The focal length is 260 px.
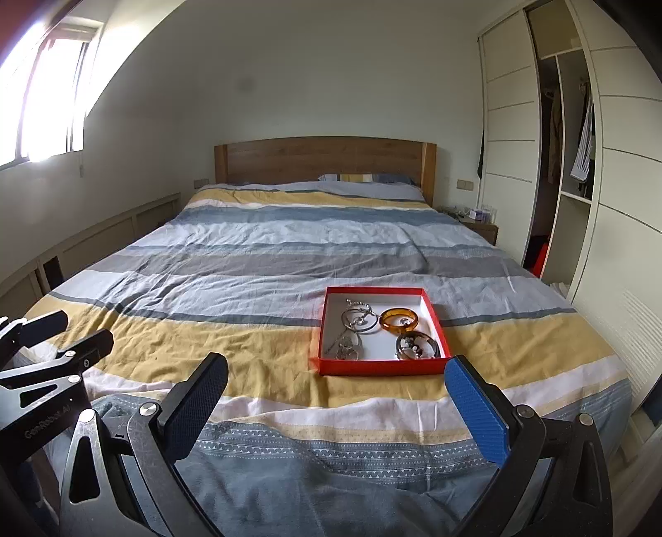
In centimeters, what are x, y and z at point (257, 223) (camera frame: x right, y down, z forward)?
(-37.2, -27.1, 113.0)

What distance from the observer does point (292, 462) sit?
0.683 feet

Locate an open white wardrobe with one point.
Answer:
(567, 165)

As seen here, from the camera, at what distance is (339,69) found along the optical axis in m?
1.563

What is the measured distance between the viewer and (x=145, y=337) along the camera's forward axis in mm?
392

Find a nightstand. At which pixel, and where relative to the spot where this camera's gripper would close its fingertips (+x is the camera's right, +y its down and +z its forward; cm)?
(480, 225), offset (112.3, -47.5, 160.8)

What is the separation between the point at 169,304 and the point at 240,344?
0.256m

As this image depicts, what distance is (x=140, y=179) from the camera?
1417mm

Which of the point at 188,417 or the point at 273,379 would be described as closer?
the point at 188,417

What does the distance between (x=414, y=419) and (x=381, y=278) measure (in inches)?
14.99

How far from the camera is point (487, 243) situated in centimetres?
91.6

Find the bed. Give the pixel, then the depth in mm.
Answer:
[257,264], 696 mm

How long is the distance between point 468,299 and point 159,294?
29.75 inches

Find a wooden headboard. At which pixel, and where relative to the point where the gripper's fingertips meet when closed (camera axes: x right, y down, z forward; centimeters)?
[325, 159], offset (-9.2, -100.5, 172.9)

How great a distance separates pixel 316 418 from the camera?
0.281 m

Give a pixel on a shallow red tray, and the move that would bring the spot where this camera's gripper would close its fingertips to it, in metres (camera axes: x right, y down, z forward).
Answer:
[383, 348], offset (0.079, 0.077, 0.294)

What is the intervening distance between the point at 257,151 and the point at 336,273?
67.09 inches

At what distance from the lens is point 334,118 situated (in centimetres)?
175.9

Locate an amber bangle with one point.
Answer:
(399, 319)

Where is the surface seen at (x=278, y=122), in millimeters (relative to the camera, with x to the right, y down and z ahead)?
(-479, -1310, 1767)

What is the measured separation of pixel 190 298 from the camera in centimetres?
53.1

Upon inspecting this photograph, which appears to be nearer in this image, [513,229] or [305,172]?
[513,229]

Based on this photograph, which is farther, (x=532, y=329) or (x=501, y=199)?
(x=501, y=199)
